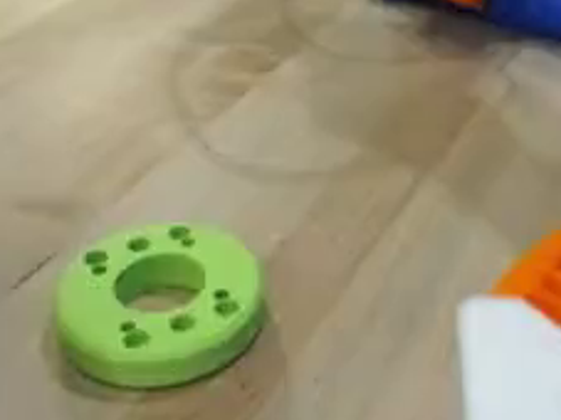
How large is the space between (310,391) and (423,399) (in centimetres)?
4.7

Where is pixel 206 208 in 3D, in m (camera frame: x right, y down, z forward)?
(-0.037, -0.001, 0.477)

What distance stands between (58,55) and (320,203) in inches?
9.54

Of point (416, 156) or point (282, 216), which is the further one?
point (416, 156)

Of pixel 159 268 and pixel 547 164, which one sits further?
pixel 547 164

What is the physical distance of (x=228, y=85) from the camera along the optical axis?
1.906 ft

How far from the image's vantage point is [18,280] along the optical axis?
43.9 cm

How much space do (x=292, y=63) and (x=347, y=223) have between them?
17.9cm

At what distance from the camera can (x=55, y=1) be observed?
2.274 ft

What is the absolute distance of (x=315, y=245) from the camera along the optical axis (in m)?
0.448

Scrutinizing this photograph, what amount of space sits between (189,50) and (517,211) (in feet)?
0.875

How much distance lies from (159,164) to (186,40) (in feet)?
0.508

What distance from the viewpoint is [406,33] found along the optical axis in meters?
0.634

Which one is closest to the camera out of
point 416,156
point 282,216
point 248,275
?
point 248,275

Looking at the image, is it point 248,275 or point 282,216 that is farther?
point 282,216

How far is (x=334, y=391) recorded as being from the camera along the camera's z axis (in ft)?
1.219

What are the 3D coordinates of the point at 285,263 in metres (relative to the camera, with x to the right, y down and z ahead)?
(0.003, 0.026, 0.438)

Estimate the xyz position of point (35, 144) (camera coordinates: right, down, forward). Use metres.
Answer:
(-0.135, -0.037, 0.532)

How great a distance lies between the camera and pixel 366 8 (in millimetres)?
671

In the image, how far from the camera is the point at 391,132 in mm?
530

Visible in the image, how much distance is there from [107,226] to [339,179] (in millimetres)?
122

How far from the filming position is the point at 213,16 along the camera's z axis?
0.664 meters

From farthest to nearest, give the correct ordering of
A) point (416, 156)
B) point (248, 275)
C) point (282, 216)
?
point (416, 156) > point (282, 216) > point (248, 275)
